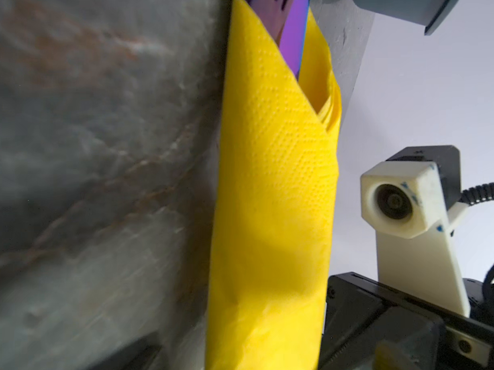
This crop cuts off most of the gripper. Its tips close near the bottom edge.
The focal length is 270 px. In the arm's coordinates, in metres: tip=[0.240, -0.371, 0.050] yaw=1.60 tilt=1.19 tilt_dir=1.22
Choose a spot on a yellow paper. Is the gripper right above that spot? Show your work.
Yellow paper: pixel (271, 243)
Spot straight below the gripper: (261, 362)
Error right in the picture ≈ 0.022 m
Error up in the picture ≈ 0.034 m
Picture right, in the arm's axes = (cos(yaw), sin(yaw)) = (cos(1.60), sin(1.60)) = (-0.029, 1.000)
Picture up, in the arm's axes = (-sin(yaw), cos(yaw)) = (-1.000, -0.029)
Move = error right × picture right + error up × picture up = 0.022 × (-0.029, 1.000) + 0.034 × (-1.000, -0.029) = (-0.035, 0.021) m
New position = tip + move = (0.240, -0.371) + (-0.035, 0.021) = (0.205, -0.350) m
Length of the move = √((-0.035)² + 0.021²) = 0.041 m
Lined up (within 0.02 m)? 0.041 ≥ 0.02, so no
